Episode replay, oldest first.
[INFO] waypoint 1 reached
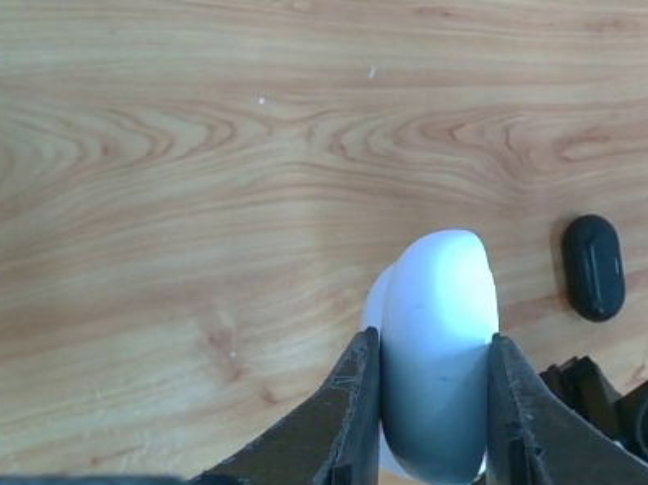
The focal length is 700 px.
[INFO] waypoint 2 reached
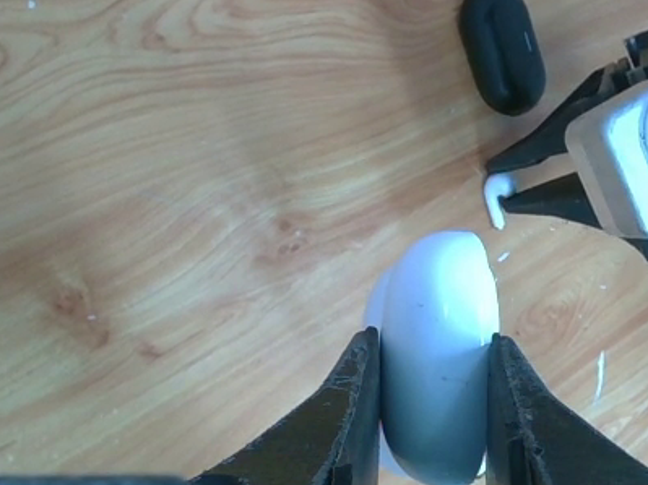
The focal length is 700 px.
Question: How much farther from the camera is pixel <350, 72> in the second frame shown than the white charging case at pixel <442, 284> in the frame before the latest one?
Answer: 8.0 inches

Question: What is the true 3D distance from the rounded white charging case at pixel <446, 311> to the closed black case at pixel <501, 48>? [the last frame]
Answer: Around 9.9 inches

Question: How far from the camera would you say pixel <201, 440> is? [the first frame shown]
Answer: Around 12.7 inches

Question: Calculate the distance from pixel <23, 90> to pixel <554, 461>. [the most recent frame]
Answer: Around 10.2 inches

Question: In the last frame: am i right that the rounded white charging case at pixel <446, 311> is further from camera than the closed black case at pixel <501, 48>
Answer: No

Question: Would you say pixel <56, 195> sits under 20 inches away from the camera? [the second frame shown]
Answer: Yes

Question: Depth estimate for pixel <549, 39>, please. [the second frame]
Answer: Around 15.1 inches

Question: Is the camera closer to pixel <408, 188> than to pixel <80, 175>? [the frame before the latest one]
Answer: No

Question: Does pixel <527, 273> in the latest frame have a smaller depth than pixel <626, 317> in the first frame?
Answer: Yes

